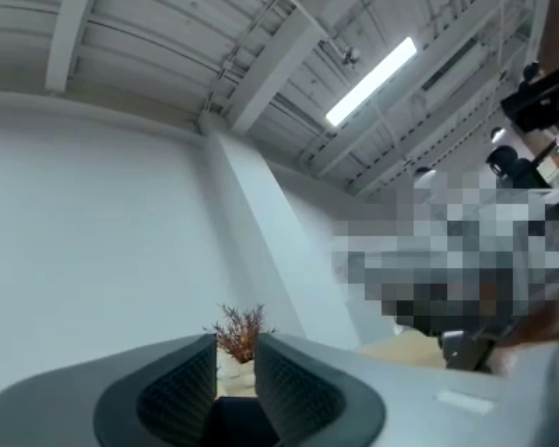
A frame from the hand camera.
Guess how far the surface at <59, 190> is from the lens. 2.6 feet
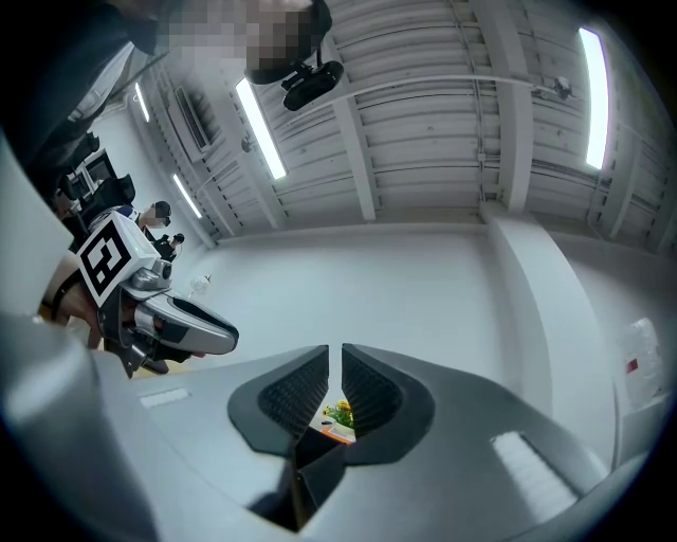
Guess how far the surface at <215, 212> is from the lens. 10.7 feet
